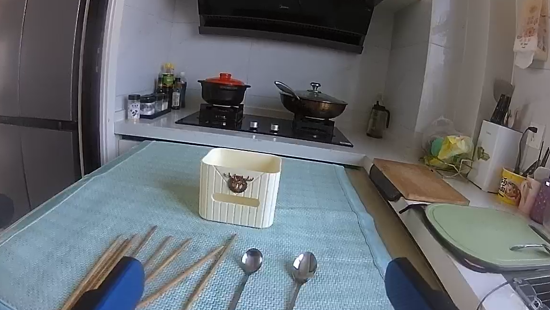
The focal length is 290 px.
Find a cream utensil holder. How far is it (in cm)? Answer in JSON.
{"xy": [237, 182], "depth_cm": 57.4}
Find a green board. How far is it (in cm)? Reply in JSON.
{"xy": [483, 236], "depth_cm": 48.7}
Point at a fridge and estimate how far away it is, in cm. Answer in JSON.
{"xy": [42, 16], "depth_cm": 91.6}
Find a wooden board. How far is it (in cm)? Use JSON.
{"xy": [417, 182], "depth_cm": 76.6}
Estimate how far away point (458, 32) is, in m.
0.95
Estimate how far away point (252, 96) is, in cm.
161.1
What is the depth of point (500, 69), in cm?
82.0
